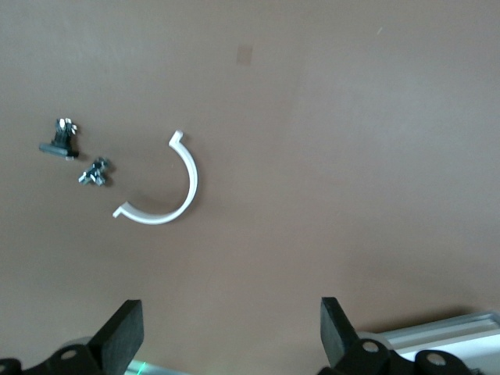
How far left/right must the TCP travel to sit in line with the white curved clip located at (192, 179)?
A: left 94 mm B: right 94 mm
A
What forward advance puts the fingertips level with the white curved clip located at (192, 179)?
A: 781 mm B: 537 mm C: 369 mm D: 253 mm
C
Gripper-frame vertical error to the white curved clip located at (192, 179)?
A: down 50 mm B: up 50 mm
B
